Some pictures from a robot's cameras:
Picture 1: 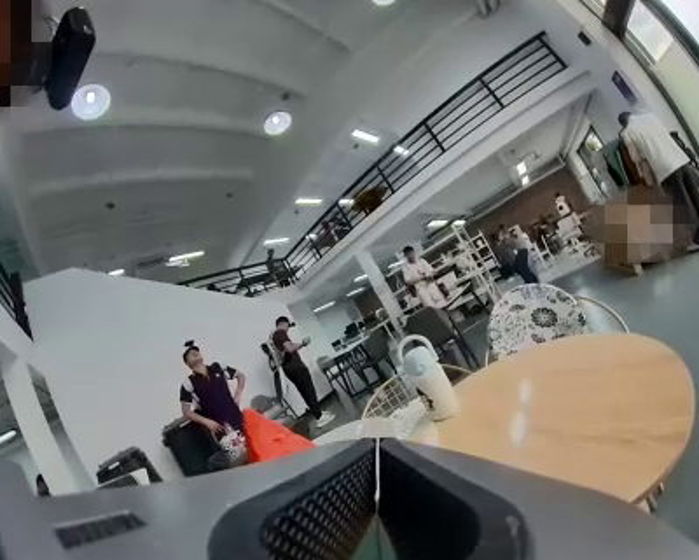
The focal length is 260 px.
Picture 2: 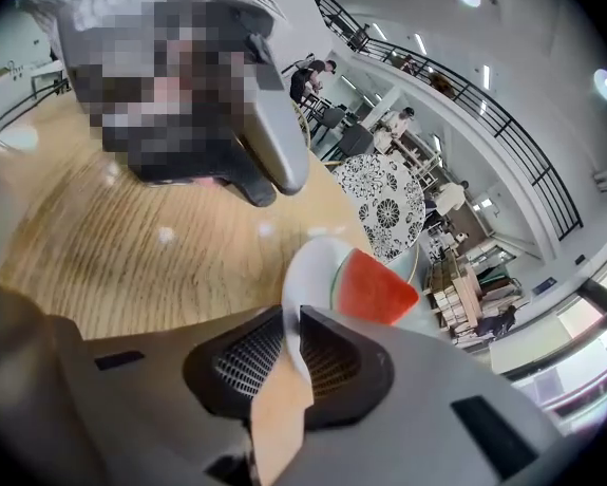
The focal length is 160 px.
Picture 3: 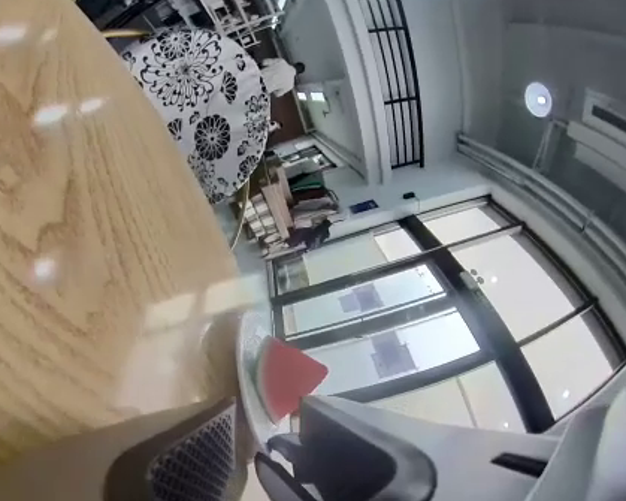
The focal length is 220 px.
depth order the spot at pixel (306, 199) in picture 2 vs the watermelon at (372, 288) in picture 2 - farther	The spot at pixel (306, 199) in picture 2
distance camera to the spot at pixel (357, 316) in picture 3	267 cm
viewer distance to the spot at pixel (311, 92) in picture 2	243 cm
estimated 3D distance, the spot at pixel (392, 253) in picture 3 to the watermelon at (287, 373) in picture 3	339 cm
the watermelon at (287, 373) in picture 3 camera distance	17 cm
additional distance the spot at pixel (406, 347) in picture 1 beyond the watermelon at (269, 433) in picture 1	48 cm
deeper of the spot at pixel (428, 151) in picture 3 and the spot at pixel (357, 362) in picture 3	The spot at pixel (428, 151) in picture 3
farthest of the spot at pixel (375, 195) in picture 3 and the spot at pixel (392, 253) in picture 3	The spot at pixel (375, 195) in picture 3
